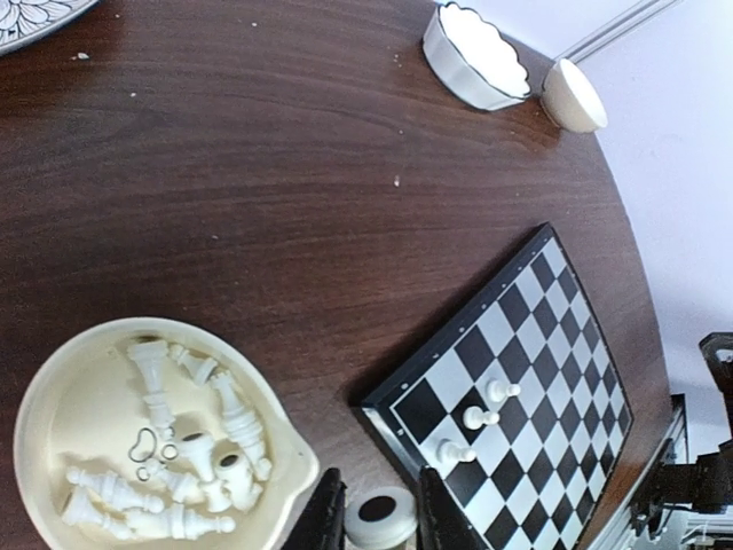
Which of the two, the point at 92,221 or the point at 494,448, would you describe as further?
the point at 494,448

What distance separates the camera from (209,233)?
0.667 ft

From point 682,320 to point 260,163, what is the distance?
0.723m

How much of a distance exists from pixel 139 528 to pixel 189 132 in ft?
0.729

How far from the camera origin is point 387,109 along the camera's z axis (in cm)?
30.6

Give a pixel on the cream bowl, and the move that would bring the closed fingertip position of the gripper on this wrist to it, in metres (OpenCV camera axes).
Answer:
(46,378), offset (-0.136, -0.015, 0.021)

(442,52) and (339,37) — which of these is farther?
(442,52)

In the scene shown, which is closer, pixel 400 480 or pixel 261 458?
pixel 261 458

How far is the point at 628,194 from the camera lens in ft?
2.020

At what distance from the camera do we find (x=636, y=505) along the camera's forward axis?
38.1cm

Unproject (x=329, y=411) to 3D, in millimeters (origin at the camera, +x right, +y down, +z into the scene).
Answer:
(-28, 73, 216)

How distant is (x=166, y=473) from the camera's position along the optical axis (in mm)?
145

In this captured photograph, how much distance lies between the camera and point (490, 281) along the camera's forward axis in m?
0.295

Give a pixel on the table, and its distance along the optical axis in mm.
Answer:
[229, 172], 218 mm

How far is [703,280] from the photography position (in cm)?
51.3

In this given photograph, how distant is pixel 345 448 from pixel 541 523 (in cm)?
19.6

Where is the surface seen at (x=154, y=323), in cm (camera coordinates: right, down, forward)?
(-9.4, 1.6, 14.4)

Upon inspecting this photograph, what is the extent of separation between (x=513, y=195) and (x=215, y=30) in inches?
12.45

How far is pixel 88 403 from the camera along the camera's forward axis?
0.137m
